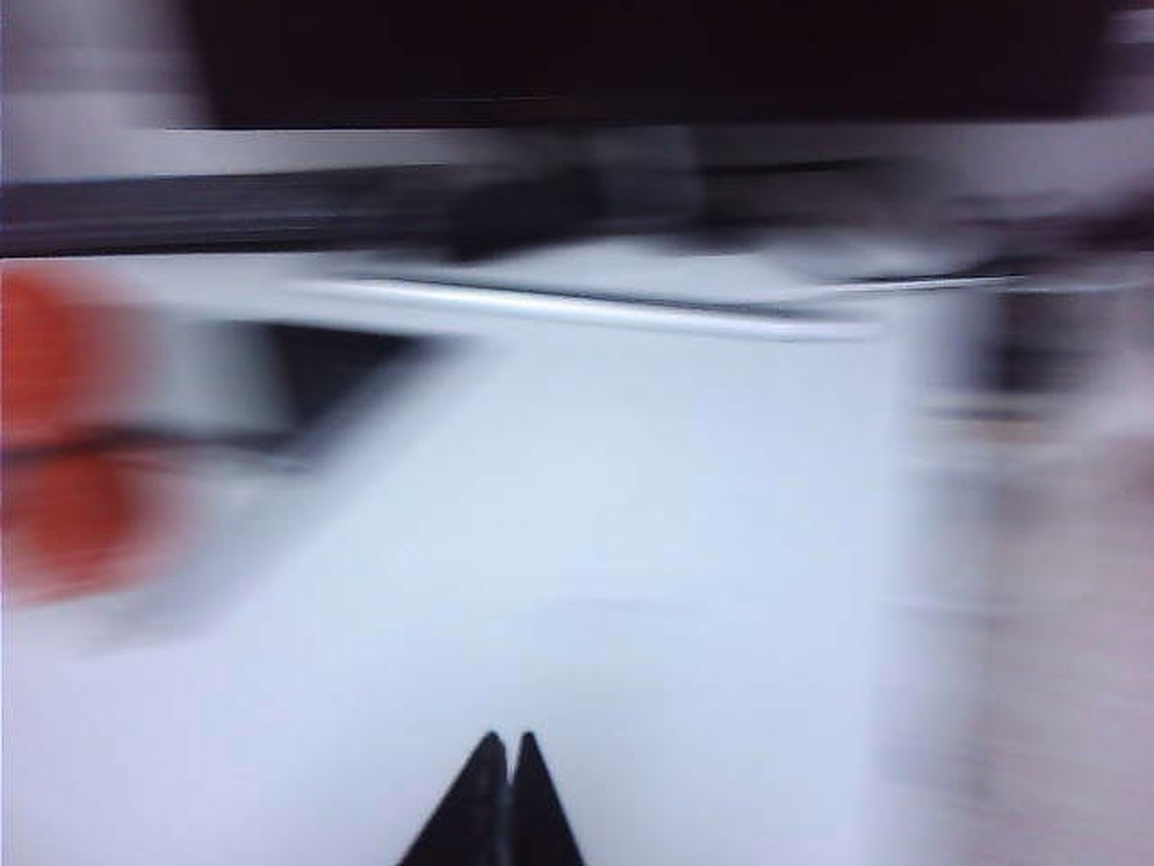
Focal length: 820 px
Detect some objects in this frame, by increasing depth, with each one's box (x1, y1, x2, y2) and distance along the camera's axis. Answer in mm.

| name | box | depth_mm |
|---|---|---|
| black monitor | [186, 0, 1109, 128] | 469 |
| black soundbar | [0, 166, 462, 258] | 530 |

